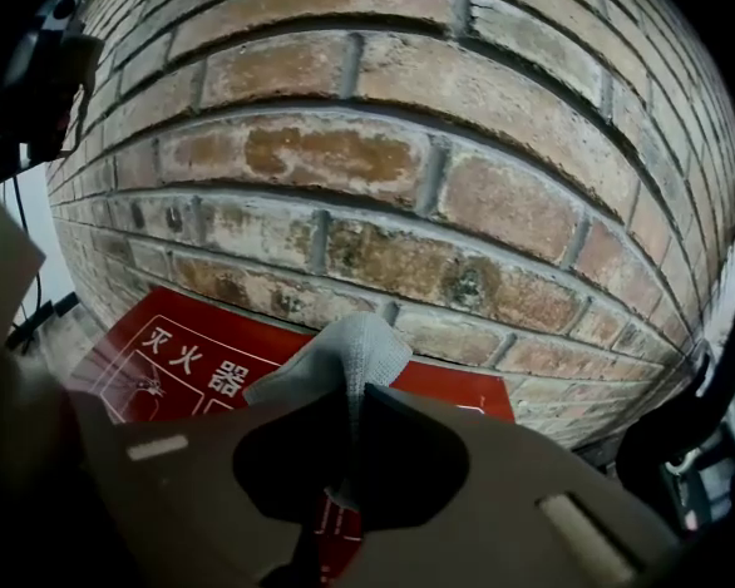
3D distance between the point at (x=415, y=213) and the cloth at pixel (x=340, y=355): 9.3cm.
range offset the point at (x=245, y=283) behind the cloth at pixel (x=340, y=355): 7.1cm.
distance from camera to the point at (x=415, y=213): 11.2cm.
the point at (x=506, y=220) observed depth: 10.4cm.
